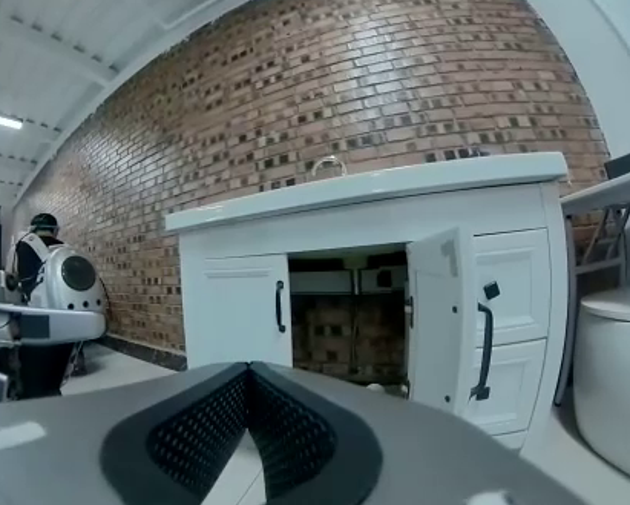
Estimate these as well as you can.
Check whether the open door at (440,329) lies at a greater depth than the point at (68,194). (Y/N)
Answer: N
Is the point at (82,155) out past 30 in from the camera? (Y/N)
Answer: Y
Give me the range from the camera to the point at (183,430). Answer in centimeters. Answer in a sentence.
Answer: The camera sees the point at (183,430) at a depth of 5.3 cm.
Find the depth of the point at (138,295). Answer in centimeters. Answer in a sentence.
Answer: The depth of the point at (138,295) is 130.0 cm.
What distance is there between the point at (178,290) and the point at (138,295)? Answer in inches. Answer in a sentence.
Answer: The distance of the point at (178,290) from the point at (138,295) is about 17.3 in.
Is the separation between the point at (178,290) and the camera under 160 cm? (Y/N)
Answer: Y
